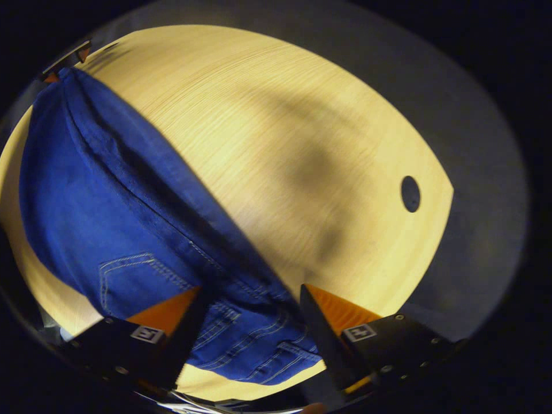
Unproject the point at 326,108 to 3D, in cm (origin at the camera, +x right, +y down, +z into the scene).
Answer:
(6.2, -12.6, 17.9)

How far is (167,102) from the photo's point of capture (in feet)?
0.467

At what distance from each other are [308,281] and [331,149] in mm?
151

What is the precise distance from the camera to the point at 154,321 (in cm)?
6.9

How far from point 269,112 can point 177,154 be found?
102 millimetres

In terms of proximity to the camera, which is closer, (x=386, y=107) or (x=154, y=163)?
(x=154, y=163)

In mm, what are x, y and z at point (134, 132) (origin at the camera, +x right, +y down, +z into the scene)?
(-143, -91, 135)

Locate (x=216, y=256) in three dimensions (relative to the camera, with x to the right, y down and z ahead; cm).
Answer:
(-5.0, 4.9, 14.7)

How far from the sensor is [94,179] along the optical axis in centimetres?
11.8

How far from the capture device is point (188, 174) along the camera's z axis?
14.7 centimetres

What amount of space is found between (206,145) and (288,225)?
0.110 metres

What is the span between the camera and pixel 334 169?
0.574 feet

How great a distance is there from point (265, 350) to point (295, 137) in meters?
0.256

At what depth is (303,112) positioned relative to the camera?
0.565ft

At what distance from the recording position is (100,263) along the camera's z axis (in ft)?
0.373

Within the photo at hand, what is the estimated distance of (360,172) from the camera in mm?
181

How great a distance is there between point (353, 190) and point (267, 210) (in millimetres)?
94

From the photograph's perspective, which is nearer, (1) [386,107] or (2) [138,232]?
(2) [138,232]

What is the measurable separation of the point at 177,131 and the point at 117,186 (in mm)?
85

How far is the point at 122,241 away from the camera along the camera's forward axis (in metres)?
0.126
